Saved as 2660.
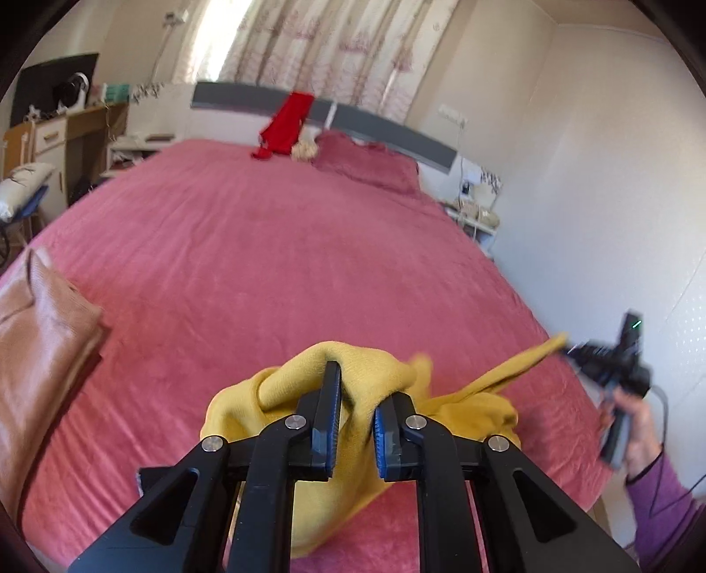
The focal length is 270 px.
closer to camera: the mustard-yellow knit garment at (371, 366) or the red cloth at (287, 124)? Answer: The mustard-yellow knit garment
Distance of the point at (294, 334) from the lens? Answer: 0.421 metres
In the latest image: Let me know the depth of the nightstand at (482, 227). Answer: 1.827 metres
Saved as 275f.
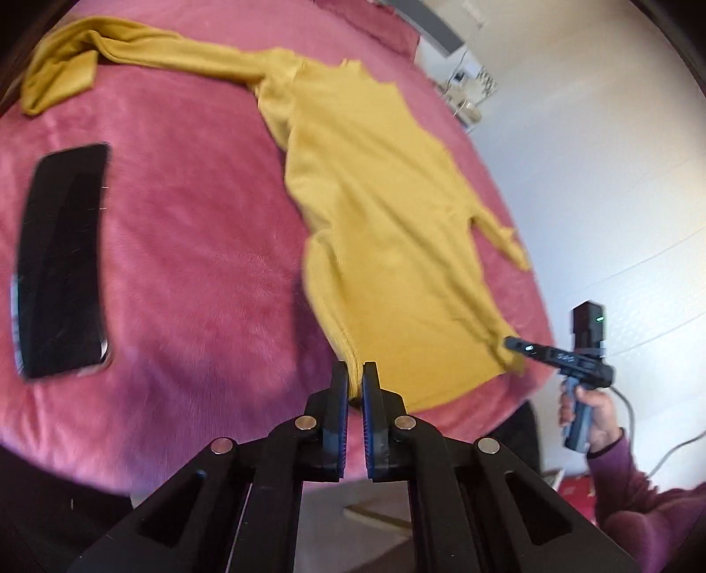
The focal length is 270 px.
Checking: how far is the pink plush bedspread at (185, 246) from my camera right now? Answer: 0.142 metres
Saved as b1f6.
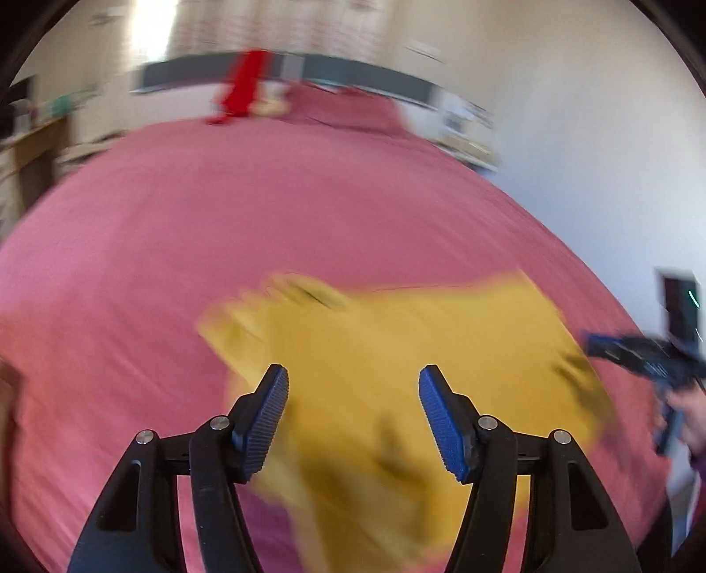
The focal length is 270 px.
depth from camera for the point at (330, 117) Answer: 1.010 metres
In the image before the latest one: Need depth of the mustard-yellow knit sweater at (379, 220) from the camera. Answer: 0.267 metres
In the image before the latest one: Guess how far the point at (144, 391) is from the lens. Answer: 0.103 metres
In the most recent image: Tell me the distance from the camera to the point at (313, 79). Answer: 1.031 metres
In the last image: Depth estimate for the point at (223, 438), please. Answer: 0.068 metres
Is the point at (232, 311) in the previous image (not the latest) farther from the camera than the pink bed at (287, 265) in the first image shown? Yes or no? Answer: No
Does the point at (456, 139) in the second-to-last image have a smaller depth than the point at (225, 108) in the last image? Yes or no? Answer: Yes
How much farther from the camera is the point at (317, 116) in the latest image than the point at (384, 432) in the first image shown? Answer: 0.936 metres
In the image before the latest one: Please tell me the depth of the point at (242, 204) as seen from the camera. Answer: 0.176 metres
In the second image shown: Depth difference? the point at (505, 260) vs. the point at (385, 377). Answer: 0.337 metres
